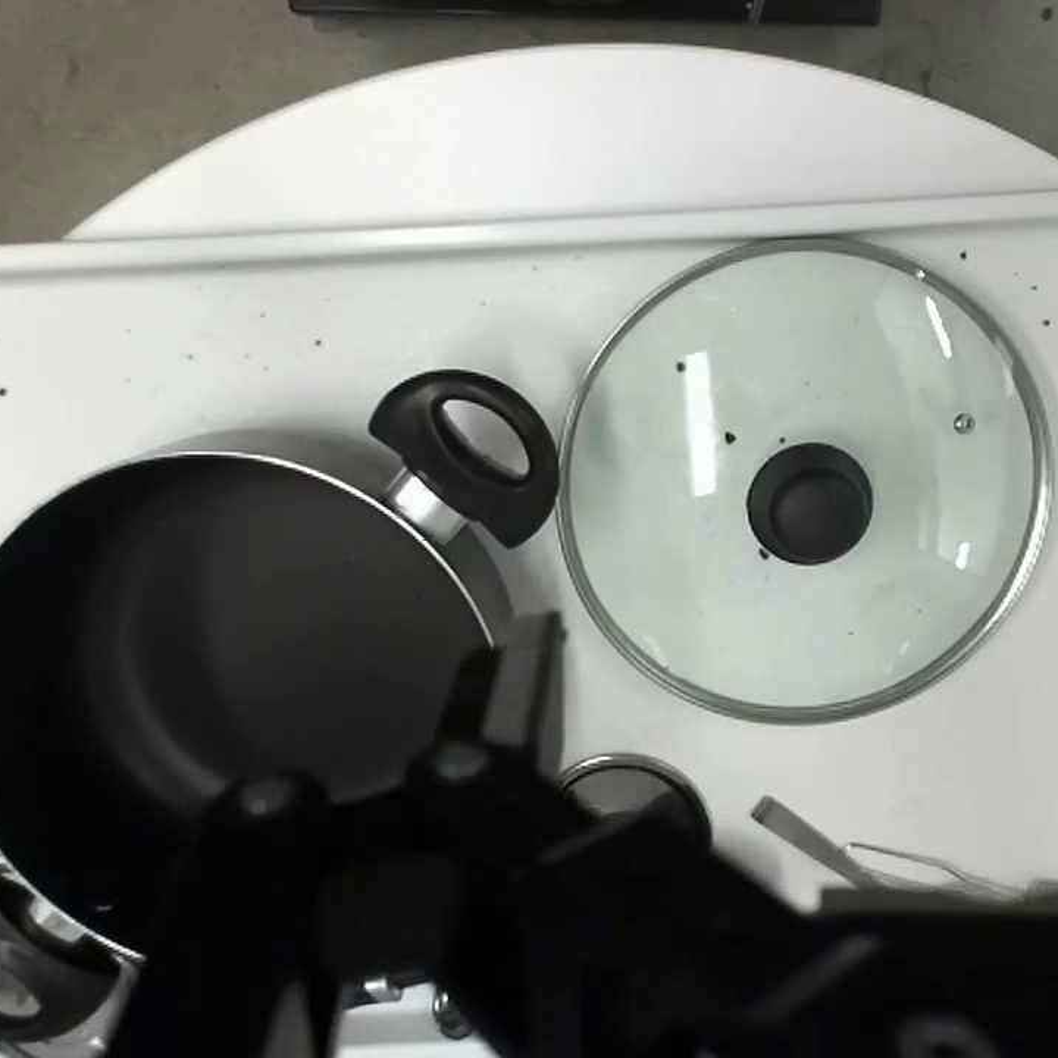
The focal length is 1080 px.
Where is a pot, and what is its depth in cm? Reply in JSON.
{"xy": [252, 634], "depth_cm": 57.8}
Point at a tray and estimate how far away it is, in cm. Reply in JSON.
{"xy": [500, 231], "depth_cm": 51.0}
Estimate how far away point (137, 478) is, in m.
0.50
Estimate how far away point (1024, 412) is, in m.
0.54
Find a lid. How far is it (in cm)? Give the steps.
Location: (795, 603)
Endpoints: (805, 238), (805, 722)
Size in pixels = 722 - 238 = 484 px
Actual size ≈ 24.9 cm
Depth = focal length · actual size / size in pixels = 1080 · 24.9 / 484 = 55.6 cm
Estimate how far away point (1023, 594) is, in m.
0.56
